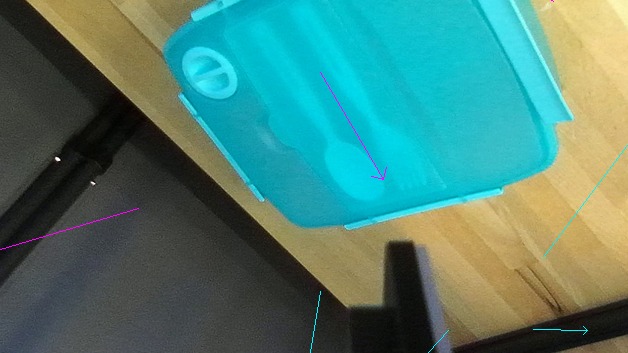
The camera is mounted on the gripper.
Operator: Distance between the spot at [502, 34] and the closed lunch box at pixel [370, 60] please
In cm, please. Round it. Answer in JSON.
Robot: {"answer_cm": 8}
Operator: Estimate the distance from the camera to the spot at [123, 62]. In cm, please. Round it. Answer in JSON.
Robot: {"answer_cm": 69}
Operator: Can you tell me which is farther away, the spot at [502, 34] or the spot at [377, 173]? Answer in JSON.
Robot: {"answer": "spot at [377, 173]"}
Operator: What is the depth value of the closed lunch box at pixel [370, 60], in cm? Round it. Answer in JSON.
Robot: {"answer_cm": 49}
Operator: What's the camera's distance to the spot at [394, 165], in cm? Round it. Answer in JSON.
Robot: {"answer_cm": 54}
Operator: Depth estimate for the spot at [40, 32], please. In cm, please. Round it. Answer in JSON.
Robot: {"answer_cm": 83}
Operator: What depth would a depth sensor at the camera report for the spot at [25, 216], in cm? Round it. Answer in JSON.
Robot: {"answer_cm": 75}
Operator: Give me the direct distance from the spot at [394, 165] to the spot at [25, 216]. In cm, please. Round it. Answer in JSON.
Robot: {"answer_cm": 39}
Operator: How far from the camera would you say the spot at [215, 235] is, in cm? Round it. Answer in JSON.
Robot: {"answer_cm": 88}
